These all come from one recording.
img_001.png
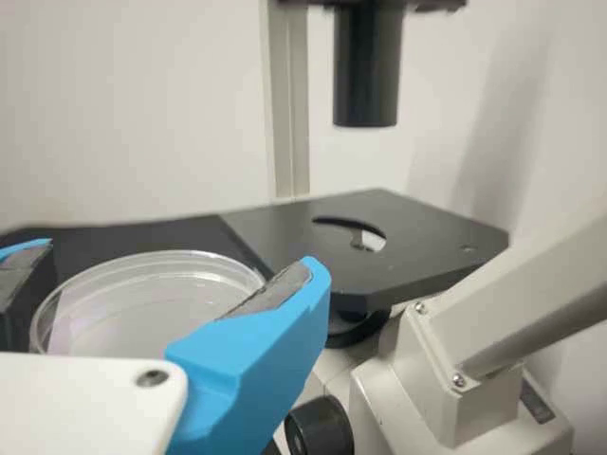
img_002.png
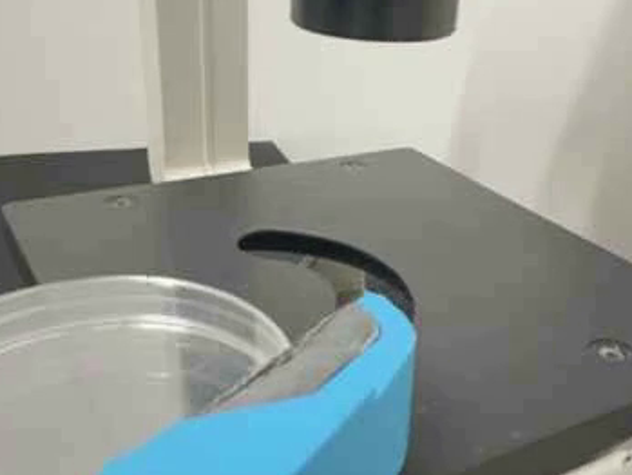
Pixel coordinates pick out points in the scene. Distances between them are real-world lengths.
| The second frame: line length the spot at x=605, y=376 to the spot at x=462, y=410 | 0.045 m |
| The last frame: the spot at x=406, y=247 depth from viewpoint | 0.288 m |
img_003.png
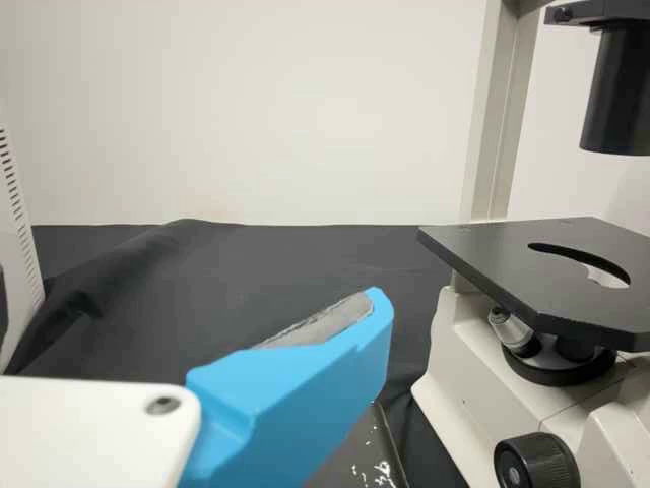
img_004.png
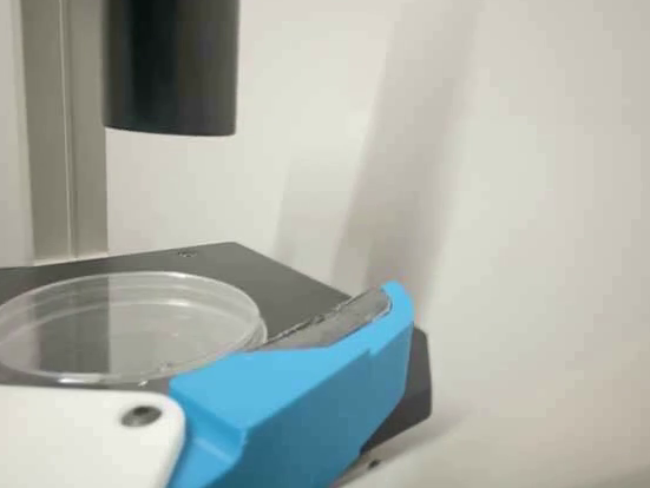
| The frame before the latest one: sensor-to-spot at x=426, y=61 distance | 0.979 m |
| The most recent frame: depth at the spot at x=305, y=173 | 0.450 m |
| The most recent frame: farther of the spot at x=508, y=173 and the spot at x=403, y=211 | the spot at x=403, y=211 |
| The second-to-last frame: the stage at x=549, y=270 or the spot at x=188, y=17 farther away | the spot at x=188, y=17 |
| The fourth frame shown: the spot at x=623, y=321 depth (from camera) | 0.258 m |
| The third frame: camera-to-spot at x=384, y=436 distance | 0.256 m |
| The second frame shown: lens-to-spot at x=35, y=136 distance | 0.961 m |
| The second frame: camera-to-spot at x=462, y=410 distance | 0.198 m |
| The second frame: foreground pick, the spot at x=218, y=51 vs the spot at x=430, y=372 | the spot at x=430, y=372 |
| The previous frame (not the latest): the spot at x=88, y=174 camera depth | 1.059 m |
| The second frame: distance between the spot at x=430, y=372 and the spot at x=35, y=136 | 0.845 m |
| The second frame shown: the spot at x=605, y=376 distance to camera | 0.213 m |
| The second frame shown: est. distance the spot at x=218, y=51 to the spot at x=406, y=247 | 0.146 m |
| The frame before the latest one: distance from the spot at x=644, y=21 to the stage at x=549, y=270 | 0.160 m |
